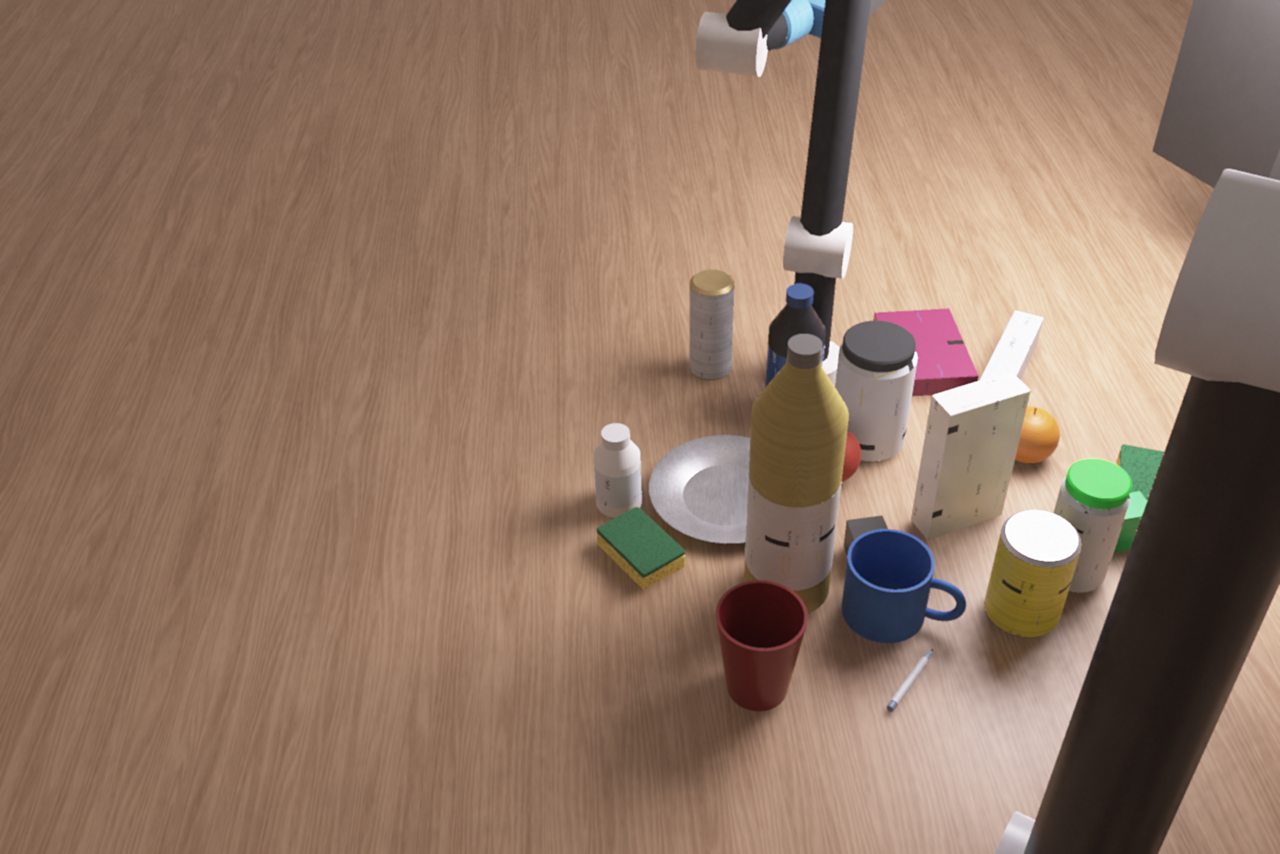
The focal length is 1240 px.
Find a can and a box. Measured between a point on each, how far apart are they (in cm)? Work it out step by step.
Can: at (711, 324), depth ~ 148.2 cm
Box: at (968, 454), depth ~ 126.3 cm
Offset across the image ~ 29.0 cm
Depth offset = 148.2 - 126.3 = 21.9 cm
Straight-line distance = sqrt(offset across the image**2 + depth offset**2) = sqrt(29.0**2 + 21.9**2) = 36.3 cm
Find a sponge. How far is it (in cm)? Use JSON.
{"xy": [640, 547], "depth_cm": 129.6}
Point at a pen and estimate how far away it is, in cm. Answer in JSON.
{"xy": [908, 682], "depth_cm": 117.9}
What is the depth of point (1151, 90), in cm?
210.4
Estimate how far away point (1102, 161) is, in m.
1.93
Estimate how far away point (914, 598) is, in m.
1.19
